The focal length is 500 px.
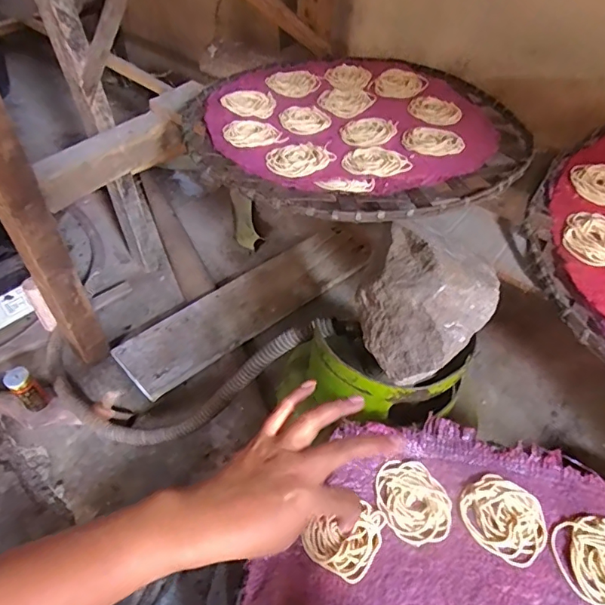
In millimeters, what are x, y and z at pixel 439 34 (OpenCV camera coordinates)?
(254, -497, 918)

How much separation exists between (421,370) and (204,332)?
1.668ft

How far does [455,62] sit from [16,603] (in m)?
1.005

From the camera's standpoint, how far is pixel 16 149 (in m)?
0.553

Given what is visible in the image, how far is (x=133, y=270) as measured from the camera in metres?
1.035

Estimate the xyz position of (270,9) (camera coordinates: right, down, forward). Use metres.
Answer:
(-0.050, -0.454, 0.768)

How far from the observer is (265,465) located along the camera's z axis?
0.370 meters

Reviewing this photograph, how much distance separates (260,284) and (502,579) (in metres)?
0.674

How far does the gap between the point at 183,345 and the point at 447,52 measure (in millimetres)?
724

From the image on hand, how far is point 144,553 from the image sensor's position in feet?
1.105

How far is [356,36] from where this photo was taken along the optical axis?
1.047 meters

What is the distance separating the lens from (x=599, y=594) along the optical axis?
38.6cm

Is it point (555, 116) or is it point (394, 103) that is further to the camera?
point (555, 116)

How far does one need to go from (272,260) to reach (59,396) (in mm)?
463

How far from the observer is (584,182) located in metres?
0.559

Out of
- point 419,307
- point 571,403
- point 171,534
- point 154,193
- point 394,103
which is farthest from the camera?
point 154,193

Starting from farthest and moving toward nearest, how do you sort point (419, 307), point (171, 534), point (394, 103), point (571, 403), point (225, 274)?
point (225, 274)
point (571, 403)
point (394, 103)
point (419, 307)
point (171, 534)

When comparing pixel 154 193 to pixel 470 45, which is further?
pixel 154 193

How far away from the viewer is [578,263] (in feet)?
1.647

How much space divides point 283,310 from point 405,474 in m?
0.504

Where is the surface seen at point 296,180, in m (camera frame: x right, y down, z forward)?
(-0.006, -0.128, 0.521)

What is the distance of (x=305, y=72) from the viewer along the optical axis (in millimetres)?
718

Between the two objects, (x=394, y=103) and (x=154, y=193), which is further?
(x=154, y=193)
